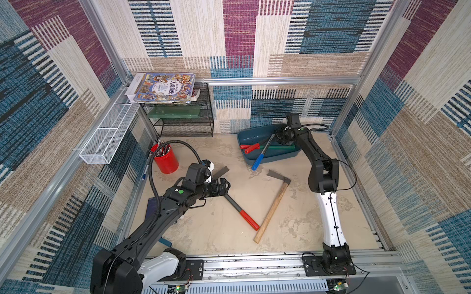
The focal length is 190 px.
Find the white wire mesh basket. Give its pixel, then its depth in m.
(109, 134), 0.764 m
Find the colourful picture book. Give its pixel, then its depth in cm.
(174, 88), 81.2 cm
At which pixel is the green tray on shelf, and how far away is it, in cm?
(168, 112), 101.8 cm
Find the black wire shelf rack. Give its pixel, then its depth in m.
(202, 126), 1.223 m
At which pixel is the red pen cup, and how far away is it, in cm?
(165, 158), 94.7 cm
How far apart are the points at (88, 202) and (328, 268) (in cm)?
93.3
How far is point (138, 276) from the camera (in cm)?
41.1
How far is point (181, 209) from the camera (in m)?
0.539
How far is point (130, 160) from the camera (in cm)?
99.3
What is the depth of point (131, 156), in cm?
99.6
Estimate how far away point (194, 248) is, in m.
0.805
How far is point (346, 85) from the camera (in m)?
1.010
